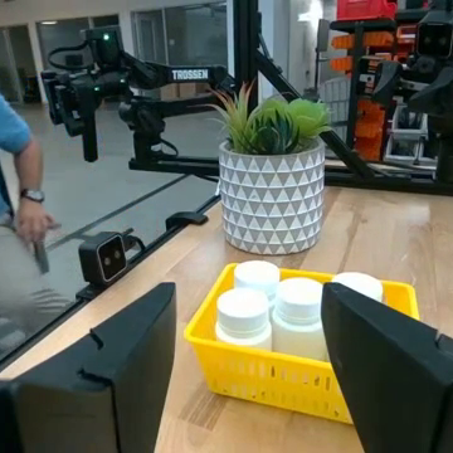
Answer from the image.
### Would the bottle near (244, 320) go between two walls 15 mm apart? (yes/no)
No

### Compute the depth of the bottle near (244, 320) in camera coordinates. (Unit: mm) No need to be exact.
276

